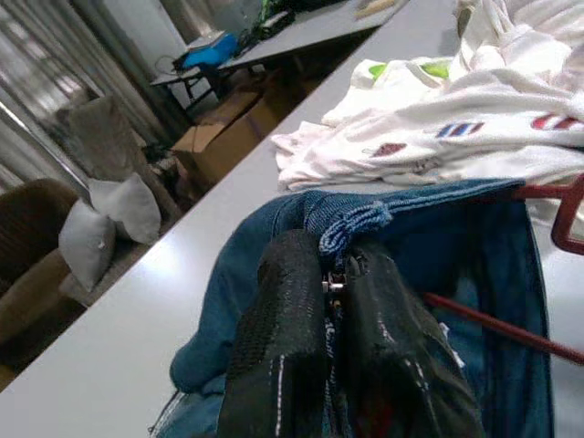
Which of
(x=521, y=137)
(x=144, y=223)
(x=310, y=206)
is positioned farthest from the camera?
(x=144, y=223)

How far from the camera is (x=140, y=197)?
1.236m

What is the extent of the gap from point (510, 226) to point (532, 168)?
15.2 centimetres

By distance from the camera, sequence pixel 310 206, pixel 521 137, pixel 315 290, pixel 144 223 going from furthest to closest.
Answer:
1. pixel 144 223
2. pixel 521 137
3. pixel 310 206
4. pixel 315 290

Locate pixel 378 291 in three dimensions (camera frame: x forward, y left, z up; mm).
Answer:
(67, -14, -13)

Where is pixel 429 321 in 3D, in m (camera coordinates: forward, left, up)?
(0.066, -0.023, -0.018)

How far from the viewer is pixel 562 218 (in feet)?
0.611

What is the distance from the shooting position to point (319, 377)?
6.0cm

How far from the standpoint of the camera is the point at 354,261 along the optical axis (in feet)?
0.249

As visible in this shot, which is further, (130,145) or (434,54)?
(130,145)

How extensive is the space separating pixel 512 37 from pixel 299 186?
1.024 ft

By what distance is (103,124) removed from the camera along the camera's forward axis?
48.43 inches

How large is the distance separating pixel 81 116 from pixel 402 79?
113.4 centimetres

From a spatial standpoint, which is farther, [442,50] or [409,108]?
[442,50]

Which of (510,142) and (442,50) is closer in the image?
(510,142)

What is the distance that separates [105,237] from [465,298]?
48.14 inches

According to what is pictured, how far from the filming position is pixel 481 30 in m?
0.492

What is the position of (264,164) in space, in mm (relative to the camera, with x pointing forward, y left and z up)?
(669, 62, 100)

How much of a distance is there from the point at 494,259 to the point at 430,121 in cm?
28.9

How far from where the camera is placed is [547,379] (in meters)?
0.200

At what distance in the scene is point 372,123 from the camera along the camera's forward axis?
531 millimetres

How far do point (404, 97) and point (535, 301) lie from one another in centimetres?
44.2

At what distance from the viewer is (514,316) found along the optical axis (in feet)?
0.675
